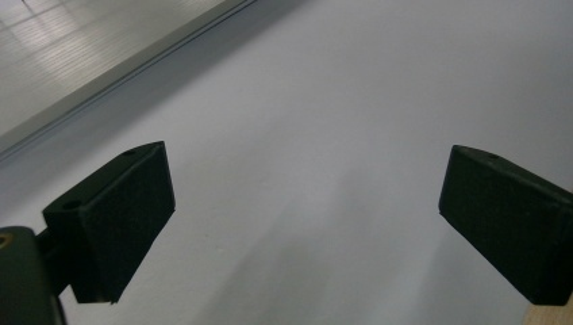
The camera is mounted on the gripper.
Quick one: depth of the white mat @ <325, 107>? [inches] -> Maybe 7.6 inches.
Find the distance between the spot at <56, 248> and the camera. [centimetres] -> Somewhere near 6.3 centimetres.
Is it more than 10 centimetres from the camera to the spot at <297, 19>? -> yes
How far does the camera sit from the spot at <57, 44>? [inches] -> I'd estimate 8.8 inches.
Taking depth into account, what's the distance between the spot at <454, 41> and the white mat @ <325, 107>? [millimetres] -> Approximately 127 millimetres.
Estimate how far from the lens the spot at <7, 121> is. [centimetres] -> That's 17.9 centimetres.
